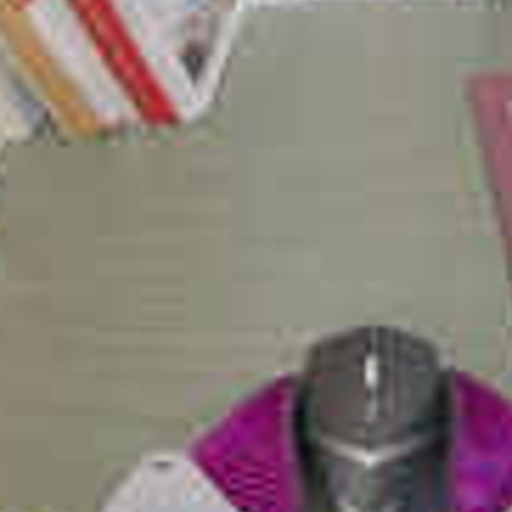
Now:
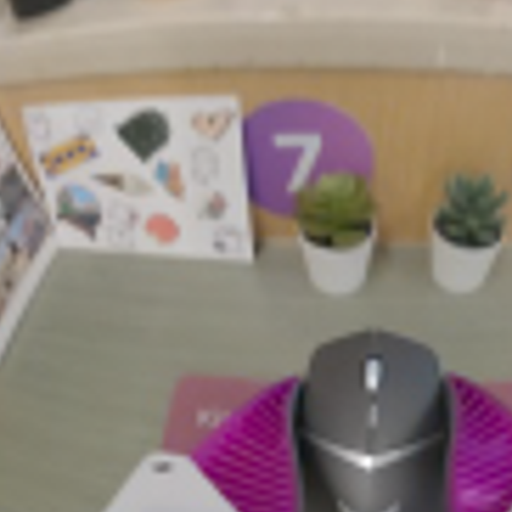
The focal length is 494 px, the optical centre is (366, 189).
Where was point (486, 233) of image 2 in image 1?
out of view
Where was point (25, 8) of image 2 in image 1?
out of view
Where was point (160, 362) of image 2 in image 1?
[436, 72]
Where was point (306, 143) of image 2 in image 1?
out of view
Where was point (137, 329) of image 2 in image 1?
[393, 50]
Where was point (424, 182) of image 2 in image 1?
out of view
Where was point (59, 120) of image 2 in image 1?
out of view
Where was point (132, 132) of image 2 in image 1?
out of view
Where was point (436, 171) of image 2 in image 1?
out of view
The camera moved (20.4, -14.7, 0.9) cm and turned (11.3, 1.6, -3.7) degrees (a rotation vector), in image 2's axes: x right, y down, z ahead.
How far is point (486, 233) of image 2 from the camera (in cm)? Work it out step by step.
Match in image 1: out of view, so can't triangulate
Estimated depth ≈ 37.9 cm
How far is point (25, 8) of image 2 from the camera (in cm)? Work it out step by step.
Match in image 1: out of view, so can't triangulate
Estimated depth ≈ 35.4 cm
